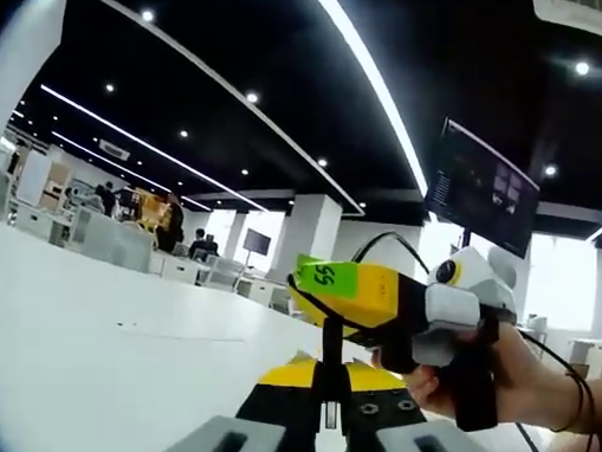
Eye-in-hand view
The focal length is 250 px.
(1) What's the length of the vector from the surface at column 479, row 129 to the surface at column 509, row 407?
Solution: 2.96 m.
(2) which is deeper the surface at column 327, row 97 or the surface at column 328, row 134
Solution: The surface at column 328, row 134.
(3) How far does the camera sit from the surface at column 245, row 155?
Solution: 4.36 m.
